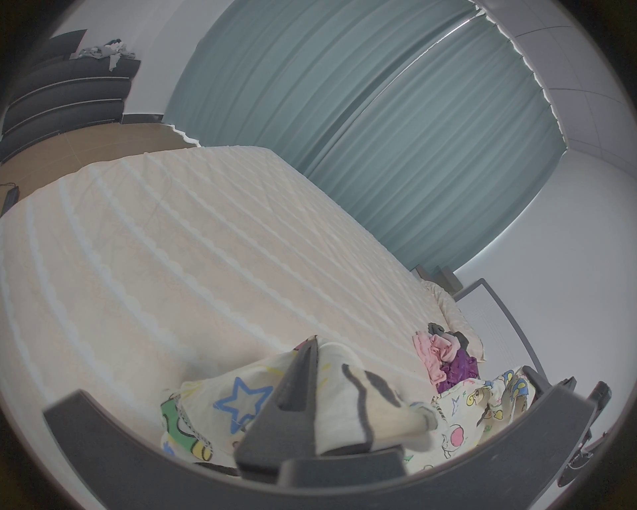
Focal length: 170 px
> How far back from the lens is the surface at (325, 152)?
116.0 cm
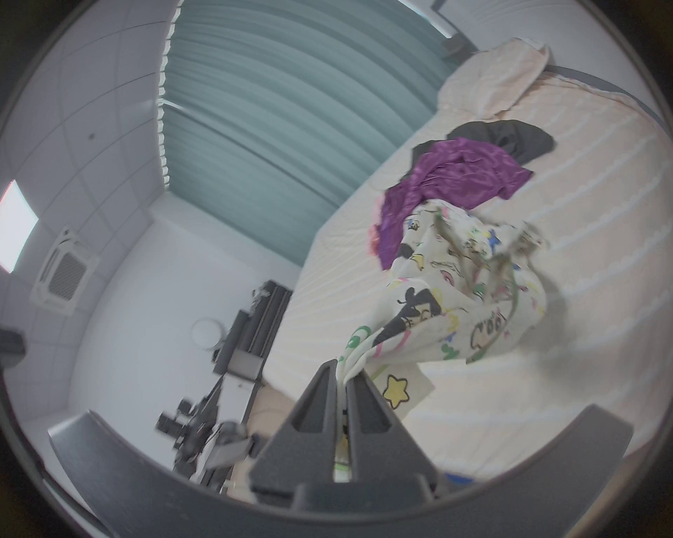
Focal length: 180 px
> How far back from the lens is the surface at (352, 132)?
128.9 cm
